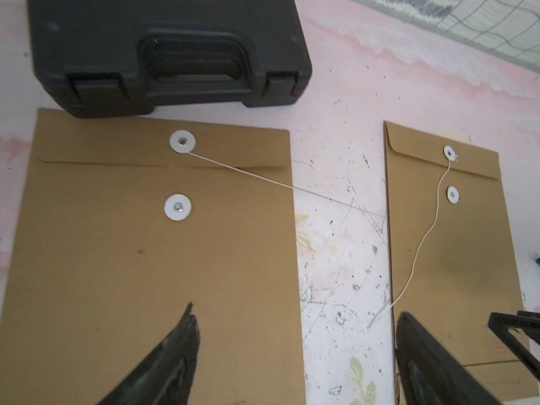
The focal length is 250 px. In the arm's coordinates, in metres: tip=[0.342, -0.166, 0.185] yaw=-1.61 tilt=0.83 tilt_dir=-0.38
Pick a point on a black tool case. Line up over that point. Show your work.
Black tool case: pixel (139, 41)
Spot straight below the gripper: (239, 293)
Error right in the image ≈ -0.103 m
Error up in the image ≈ 0.190 m
Image right, in the arm's axes = (cos(yaw), sin(yaw)) = (cos(-1.61), sin(-1.61)) = (-0.039, -0.999)
Image up, in the arm's axes = (-sin(yaw), cos(yaw)) = (0.999, -0.039)
Move = error right * image right + error up * image up = -0.103 * (-0.039, -0.999) + 0.190 * (0.999, -0.039) = (0.194, 0.095) m
Target = tip + move = (0.342, -0.166) + (0.194, 0.095) = (0.536, -0.071) m
Length of the move = sqrt(0.194^2 + 0.095^2) = 0.216 m
Lined up before the move (within 0.02 m)? 0.216 >= 0.02, so no
